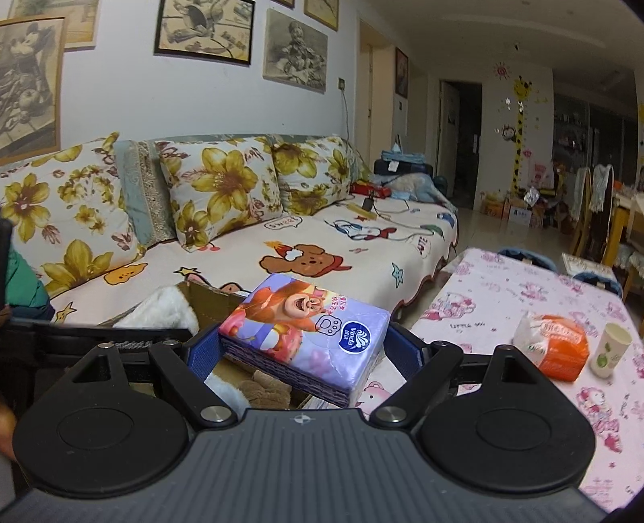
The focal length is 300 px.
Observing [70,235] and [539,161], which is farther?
[539,161]

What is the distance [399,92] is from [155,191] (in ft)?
9.871

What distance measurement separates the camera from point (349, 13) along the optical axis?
167.4cm

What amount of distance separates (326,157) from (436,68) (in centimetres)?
278.0

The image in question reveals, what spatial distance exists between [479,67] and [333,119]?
7.717ft

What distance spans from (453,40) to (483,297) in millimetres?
3395

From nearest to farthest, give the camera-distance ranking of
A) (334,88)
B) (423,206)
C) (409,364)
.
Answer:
(409,364) < (423,206) < (334,88)

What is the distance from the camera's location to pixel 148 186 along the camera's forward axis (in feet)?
2.236

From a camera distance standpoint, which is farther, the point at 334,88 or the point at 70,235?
the point at 334,88

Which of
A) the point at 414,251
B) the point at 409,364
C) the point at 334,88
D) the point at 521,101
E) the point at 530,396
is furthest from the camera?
the point at 521,101

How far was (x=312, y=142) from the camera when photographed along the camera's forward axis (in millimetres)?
1267

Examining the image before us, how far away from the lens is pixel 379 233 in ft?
3.164

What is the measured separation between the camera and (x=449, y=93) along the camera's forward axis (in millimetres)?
3253

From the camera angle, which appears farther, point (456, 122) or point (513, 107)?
point (456, 122)

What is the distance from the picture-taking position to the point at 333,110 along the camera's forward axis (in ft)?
5.981

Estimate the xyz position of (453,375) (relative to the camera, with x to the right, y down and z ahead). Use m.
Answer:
(0.042, 0.035, 0.074)

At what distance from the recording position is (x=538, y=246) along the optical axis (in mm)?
2151

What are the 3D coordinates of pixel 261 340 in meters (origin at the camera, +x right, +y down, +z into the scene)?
(-0.016, 0.032, 0.106)

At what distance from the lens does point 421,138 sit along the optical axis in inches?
125.98

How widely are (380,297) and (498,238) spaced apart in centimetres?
225.3

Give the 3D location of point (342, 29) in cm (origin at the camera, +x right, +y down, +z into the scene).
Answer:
(25.1, -155.7, 165.2)

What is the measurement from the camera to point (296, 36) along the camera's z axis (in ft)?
4.374

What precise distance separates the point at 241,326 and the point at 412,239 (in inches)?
35.92
